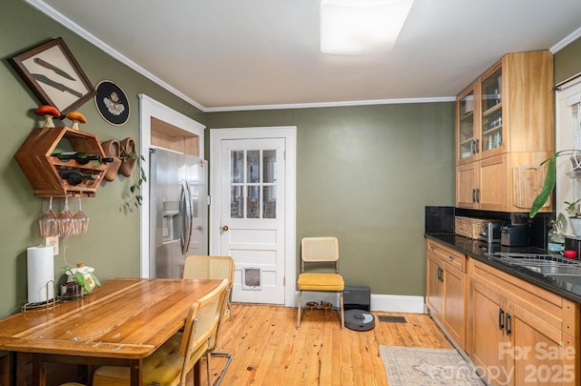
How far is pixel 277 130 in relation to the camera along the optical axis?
134 inches

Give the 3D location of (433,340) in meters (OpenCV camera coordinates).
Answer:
(1.36, 1.40, 2.54)

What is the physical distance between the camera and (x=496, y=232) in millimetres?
2418

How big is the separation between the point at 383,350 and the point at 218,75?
2922 mm

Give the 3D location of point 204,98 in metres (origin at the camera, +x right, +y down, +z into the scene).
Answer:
(-1.00, -1.10, 3.17)

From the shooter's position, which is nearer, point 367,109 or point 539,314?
point 539,314

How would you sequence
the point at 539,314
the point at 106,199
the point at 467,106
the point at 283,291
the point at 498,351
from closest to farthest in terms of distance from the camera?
the point at 539,314 → the point at 498,351 → the point at 106,199 → the point at 467,106 → the point at 283,291

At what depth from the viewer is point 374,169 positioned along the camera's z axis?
3.25 m

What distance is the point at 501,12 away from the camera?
1.67 meters

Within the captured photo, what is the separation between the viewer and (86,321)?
4.32 feet

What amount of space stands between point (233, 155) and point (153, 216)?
1.36m

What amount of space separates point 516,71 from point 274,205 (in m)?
2.61

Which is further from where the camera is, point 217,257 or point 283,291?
point 283,291

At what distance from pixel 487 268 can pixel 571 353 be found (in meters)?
0.70

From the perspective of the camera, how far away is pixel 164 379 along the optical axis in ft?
4.33

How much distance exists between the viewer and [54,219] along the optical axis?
157 cm

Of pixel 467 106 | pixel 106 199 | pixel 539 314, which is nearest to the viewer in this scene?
pixel 539 314

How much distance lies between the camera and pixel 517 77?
212 centimetres

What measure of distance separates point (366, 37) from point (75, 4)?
1.79m

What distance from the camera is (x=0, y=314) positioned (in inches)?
54.5

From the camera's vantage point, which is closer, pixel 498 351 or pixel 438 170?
pixel 498 351

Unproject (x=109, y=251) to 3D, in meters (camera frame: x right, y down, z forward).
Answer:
(-1.37, 0.44, 2.05)

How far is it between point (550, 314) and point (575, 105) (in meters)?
1.54
